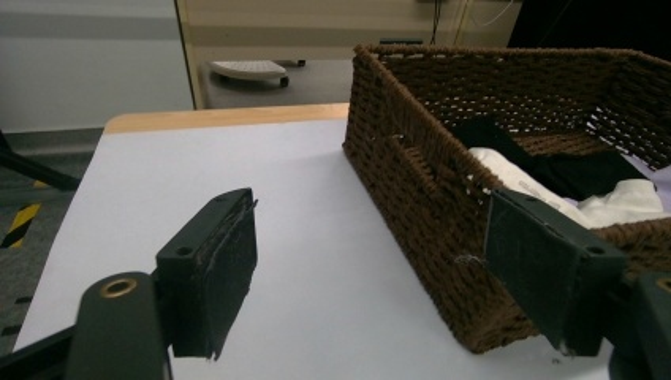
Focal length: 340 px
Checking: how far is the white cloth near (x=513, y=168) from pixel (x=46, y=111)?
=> The white cloth near (x=513, y=168) and pixel (x=46, y=111) sit about 60.1 in from each other.
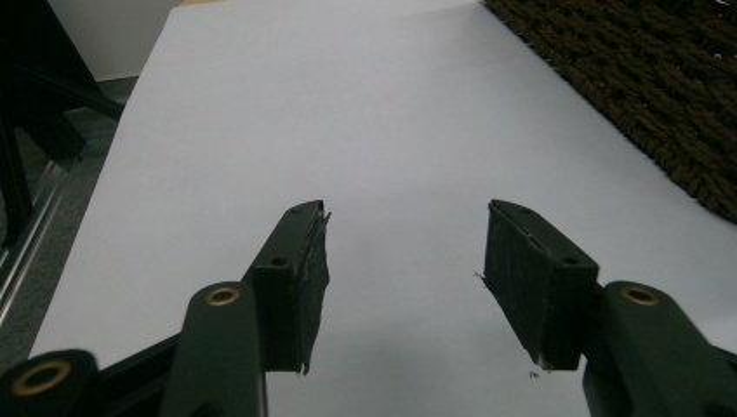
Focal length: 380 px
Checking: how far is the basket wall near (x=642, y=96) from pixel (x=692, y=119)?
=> The basket wall near (x=642, y=96) and pixel (x=692, y=119) sit about 1.1 in from each other.
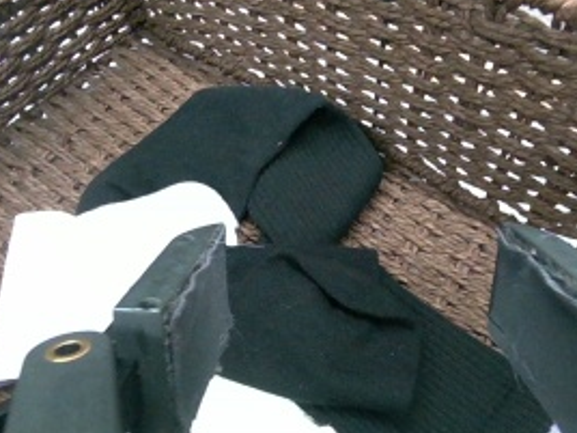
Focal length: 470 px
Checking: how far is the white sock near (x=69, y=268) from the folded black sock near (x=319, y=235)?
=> The white sock near (x=69, y=268) and the folded black sock near (x=319, y=235) sit about 4.6 in from each other.
